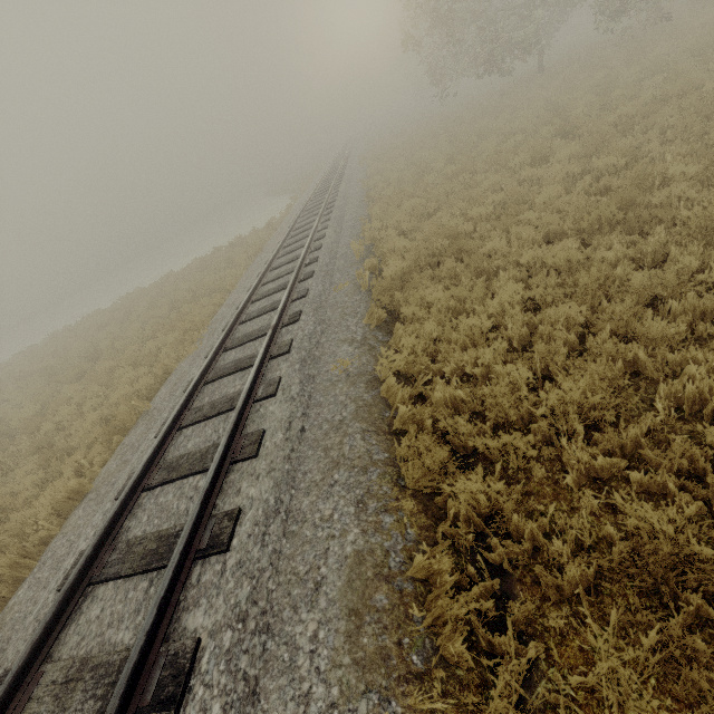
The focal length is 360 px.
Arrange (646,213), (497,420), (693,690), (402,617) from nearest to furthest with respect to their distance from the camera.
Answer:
1. (693,690)
2. (402,617)
3. (497,420)
4. (646,213)

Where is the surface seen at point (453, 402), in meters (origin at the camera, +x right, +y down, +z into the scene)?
(1.26, 0.59, 4.67)

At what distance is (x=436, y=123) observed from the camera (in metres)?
27.0

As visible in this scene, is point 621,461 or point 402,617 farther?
point 621,461

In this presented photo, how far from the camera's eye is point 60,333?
24.9 m

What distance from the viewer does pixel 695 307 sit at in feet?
13.6

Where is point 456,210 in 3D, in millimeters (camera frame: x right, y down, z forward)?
(2917, -4286, 10430)

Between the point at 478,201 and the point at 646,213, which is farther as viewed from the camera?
the point at 478,201

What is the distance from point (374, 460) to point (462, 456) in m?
1.05

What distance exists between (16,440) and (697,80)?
70.3 ft

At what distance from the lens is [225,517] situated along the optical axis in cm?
404

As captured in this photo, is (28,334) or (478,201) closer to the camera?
(478,201)

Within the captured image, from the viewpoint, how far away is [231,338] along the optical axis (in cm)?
873

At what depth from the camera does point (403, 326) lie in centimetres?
641

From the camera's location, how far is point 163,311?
51.4ft

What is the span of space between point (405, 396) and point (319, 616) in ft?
8.61

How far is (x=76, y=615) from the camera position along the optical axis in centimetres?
394

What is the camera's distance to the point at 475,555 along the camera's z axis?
132 inches

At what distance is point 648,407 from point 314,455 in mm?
3738

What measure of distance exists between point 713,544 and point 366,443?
310 cm

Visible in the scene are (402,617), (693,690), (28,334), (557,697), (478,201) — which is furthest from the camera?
(28,334)

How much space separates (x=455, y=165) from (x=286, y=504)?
47.6 feet
